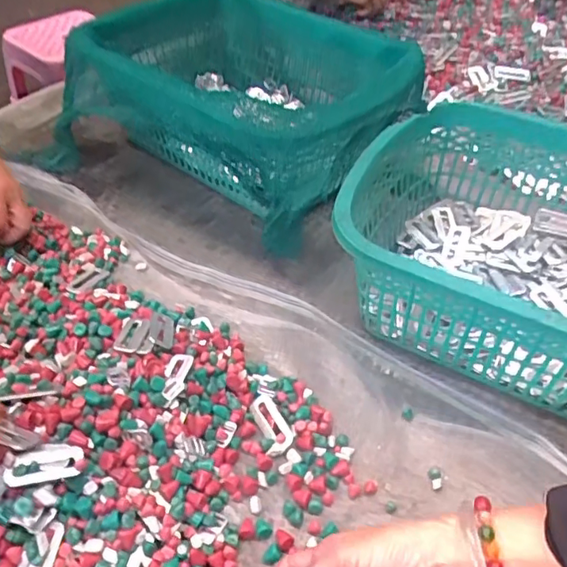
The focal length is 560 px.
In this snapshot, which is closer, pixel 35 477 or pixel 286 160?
pixel 35 477

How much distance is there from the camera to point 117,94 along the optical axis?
734mm

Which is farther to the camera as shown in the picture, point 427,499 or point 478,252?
point 478,252

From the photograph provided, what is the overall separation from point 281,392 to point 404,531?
0.227m

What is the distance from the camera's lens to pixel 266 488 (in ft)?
1.662

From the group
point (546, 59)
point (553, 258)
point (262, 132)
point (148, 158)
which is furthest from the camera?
point (546, 59)

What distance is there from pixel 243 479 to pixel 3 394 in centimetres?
22.5

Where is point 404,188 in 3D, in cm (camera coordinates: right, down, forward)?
(15.6, -12.2, 73.0)

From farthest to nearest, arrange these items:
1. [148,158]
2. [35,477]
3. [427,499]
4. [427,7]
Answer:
[427,7], [148,158], [427,499], [35,477]

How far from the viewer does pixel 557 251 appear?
0.716 m

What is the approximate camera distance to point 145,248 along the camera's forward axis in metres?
0.698

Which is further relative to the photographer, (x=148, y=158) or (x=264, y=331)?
(x=148, y=158)

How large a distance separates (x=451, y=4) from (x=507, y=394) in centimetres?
109.6

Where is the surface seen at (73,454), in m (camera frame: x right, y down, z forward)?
(-0.172, 0.140, 0.447)

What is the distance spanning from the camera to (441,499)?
51.4 centimetres

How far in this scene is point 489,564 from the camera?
33.9 cm

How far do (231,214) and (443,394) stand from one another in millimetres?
378

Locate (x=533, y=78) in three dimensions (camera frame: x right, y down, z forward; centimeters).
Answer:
(47.0, -38.5, 108.0)

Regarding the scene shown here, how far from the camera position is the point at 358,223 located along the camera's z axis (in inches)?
24.46

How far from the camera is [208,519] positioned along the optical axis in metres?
0.476

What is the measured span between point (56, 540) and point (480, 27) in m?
1.273

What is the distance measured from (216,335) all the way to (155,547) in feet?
0.759

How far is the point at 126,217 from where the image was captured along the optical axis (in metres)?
0.746
